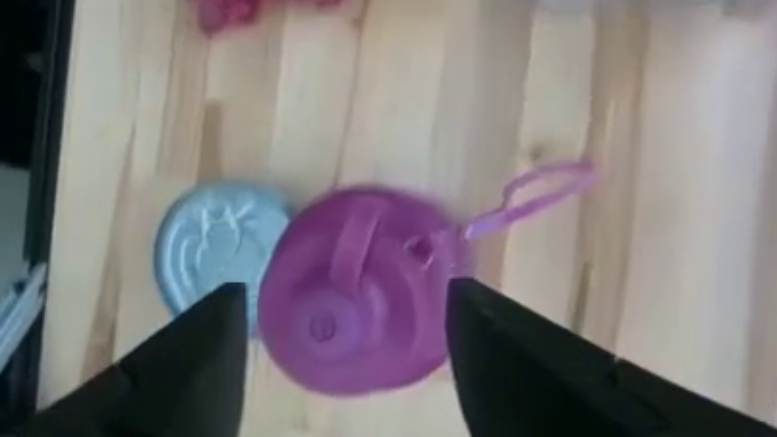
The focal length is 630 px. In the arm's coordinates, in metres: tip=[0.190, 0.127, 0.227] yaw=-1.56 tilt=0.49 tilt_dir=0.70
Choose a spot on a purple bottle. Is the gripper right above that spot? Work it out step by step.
Purple bottle: at (374, 250)
Where the gripper would land: (412, 283)
Error right in the picture ≈ -0.010 m
Error up in the picture ≈ 0.008 m
Picture right, in the arm's axes = (cos(yaw), sin(yaw)) = (cos(-1.56), sin(-1.56)) = (0.011, -1.000)
Picture up, in the arm's axes = (-sin(yaw), cos(yaw)) = (1.000, 0.011)
Move = error right × picture right + error up × picture up = -0.010 × (0.011, -1.000) + 0.008 × (1.000, 0.011) = (0.008, 0.010) m
Goal = tip + move = (0.190, 0.127) + (0.008, 0.010) = (0.198, 0.137) m
Length of the move = √(0.008² + 0.010²) = 0.013 m
Lined up (within 0.02 m)? 0.013 < 0.02, so yes
